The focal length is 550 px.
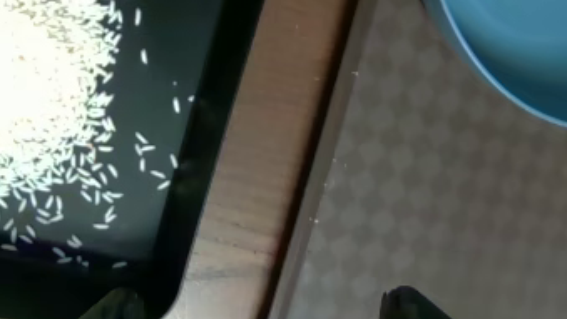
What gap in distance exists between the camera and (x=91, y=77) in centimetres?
23.6

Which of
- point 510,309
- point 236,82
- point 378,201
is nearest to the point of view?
point 236,82

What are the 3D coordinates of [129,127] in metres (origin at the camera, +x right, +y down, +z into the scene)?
(-0.071, -0.015, 0.246)

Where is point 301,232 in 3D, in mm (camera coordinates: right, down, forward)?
(9, 37, 281)

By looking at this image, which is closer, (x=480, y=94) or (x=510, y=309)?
(x=480, y=94)

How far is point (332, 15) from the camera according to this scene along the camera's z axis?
265 millimetres

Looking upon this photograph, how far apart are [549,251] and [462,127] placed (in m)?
0.10

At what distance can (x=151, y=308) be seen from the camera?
0.782 feet

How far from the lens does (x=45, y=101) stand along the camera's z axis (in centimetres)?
23.3

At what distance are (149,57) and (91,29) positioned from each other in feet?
0.09

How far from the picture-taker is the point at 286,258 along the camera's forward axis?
28.2 centimetres

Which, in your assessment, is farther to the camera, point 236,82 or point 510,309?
point 510,309

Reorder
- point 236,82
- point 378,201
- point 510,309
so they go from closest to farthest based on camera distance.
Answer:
point 236,82 < point 378,201 < point 510,309

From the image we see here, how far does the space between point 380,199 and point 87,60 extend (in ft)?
0.53

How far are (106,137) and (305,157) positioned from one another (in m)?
0.10

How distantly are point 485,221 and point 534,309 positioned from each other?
69 millimetres

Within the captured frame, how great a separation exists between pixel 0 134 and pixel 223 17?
0.364 ft

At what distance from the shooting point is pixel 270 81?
26.3 centimetres

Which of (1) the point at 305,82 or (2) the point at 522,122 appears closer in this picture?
(1) the point at 305,82

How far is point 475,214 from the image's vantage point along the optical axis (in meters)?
0.31

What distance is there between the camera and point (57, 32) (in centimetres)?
22.8

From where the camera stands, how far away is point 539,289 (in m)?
0.33

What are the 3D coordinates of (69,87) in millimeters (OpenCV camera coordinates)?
(-95, -32, 234)
